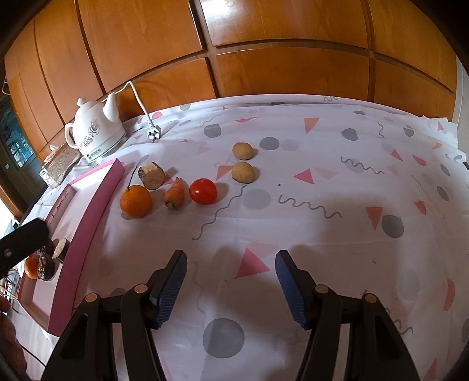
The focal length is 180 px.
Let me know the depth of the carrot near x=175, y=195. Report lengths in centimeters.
19.4 cm from the camera.
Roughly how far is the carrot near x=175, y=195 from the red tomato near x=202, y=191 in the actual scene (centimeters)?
My estimate is 3.3 cm.
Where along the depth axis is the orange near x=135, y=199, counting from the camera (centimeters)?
Around 18.6 cm.
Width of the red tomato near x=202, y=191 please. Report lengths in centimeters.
Roughly 3.1 cm.
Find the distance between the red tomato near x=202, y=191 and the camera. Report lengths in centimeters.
Around 18.9 cm.
